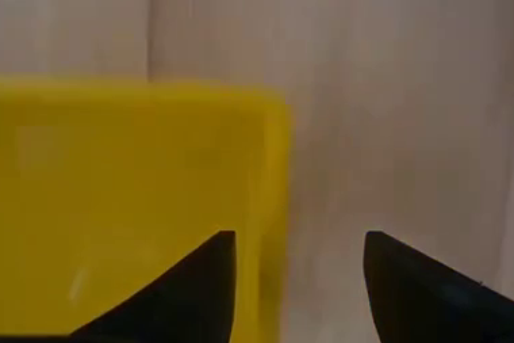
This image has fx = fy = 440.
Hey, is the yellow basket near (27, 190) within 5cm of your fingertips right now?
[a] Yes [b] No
[b]
